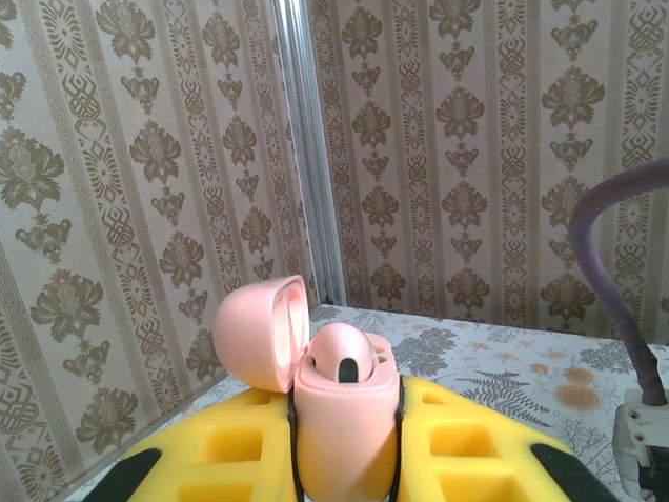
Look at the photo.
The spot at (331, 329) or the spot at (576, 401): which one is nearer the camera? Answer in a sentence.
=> That would be the spot at (331, 329).
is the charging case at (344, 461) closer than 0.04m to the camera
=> No.
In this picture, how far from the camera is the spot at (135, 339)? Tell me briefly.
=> Roughly 0.472m from the viewpoint.
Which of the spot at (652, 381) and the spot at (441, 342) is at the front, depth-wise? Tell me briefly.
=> Looks like the spot at (652, 381).
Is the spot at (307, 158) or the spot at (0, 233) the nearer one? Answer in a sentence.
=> It's the spot at (0, 233).
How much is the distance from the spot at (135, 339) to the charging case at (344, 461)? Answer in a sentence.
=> It comes to 0.470m.
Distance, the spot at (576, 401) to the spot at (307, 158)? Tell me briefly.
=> About 0.525m apart.
